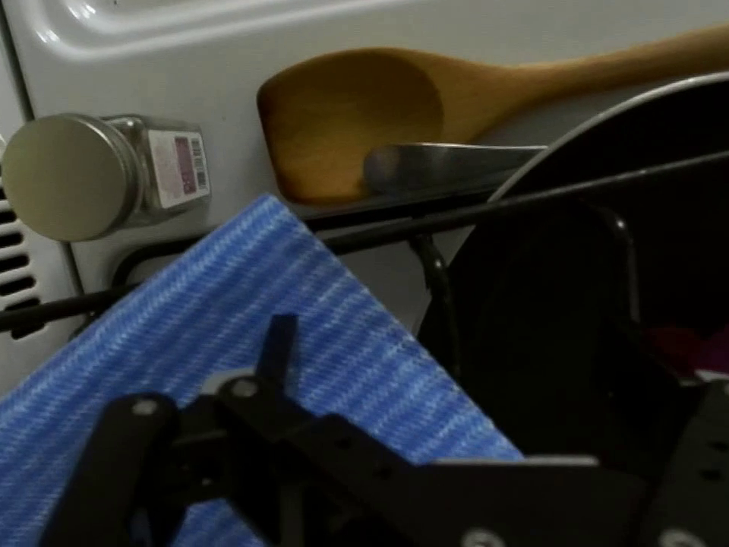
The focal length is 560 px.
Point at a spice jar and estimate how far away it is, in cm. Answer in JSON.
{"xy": [104, 175], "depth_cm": 18.6}
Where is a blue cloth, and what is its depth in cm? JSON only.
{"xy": [181, 331], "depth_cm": 15.2}
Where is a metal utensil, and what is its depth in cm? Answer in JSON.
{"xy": [421, 168], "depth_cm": 26.5}
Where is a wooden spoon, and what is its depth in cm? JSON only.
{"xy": [361, 99], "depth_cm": 26.4}
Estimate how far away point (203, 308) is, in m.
0.15
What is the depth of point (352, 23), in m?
0.27
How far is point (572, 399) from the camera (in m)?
0.26
